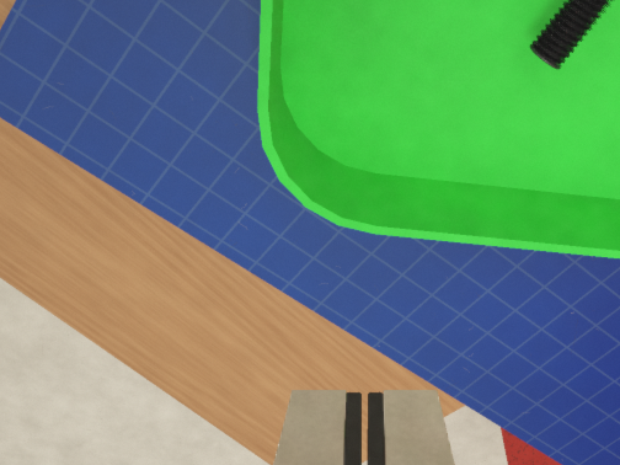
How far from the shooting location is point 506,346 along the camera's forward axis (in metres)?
0.392

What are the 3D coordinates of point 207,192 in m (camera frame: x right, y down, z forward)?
(-0.049, -0.019, 0.350)

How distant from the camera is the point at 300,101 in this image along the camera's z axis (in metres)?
0.317

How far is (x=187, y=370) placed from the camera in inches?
16.56

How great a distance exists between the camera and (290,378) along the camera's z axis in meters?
0.419

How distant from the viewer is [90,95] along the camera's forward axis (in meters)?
0.326

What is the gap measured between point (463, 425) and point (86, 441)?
0.816 metres

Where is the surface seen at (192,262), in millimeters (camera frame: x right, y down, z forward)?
(-61, 16, 377)

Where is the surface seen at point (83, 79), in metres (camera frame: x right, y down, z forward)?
(-0.098, -0.067, 0.322)

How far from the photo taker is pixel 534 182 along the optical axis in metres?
0.330

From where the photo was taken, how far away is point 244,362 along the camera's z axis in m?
0.414

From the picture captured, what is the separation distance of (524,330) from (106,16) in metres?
0.261

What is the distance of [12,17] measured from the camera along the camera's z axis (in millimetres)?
310

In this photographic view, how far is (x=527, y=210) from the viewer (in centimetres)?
31.6
